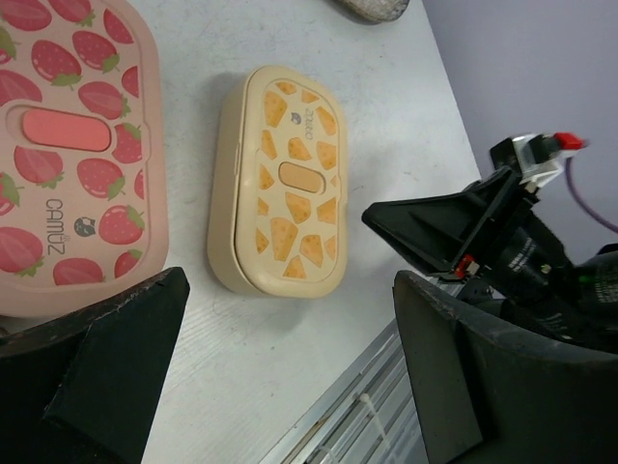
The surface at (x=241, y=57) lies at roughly 34.6 centimetres from the camera.
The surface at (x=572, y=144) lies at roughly 31.3 centimetres from the camera.
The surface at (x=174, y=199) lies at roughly 28.2 centimetres from the camera.
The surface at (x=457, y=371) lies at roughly 8.8 centimetres from the camera.
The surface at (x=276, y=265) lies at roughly 27.2 centimetres from the camera.
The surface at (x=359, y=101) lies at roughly 45.9 centimetres from the camera.
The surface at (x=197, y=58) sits 31.4 centimetres from the camera.
